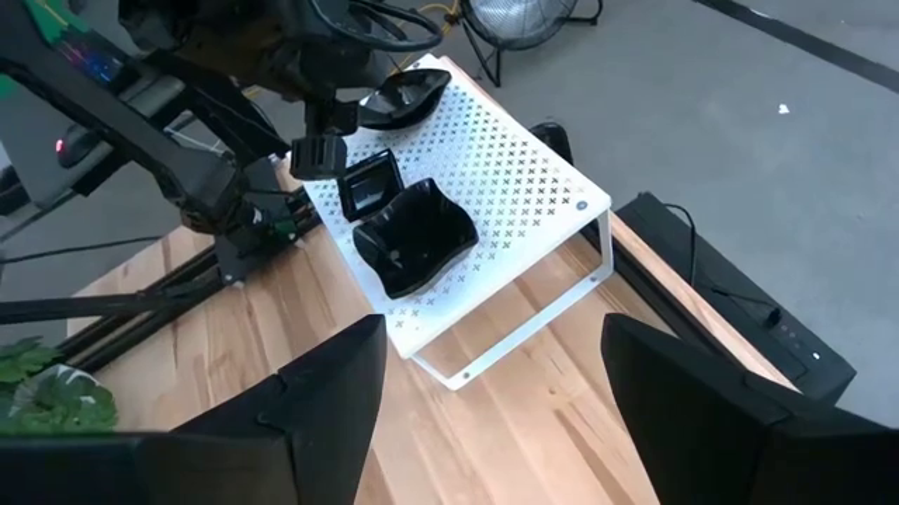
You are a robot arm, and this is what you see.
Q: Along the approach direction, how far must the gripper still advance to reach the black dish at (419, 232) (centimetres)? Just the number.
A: 28.0
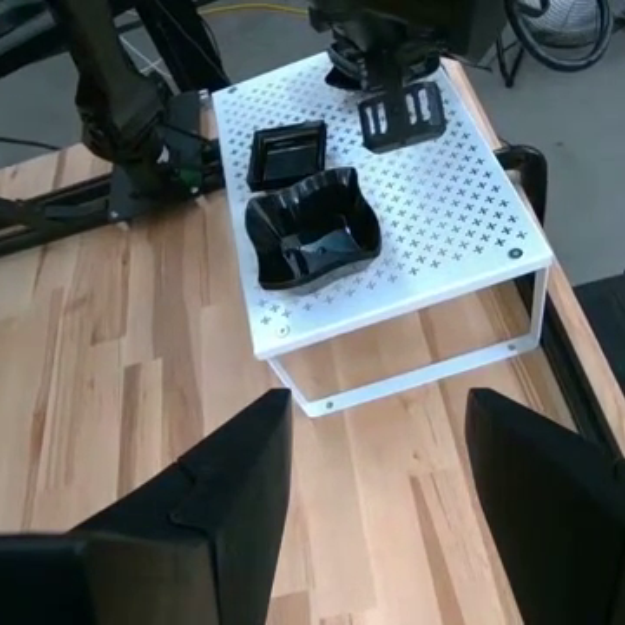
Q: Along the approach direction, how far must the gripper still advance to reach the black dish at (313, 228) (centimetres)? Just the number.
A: 33.0
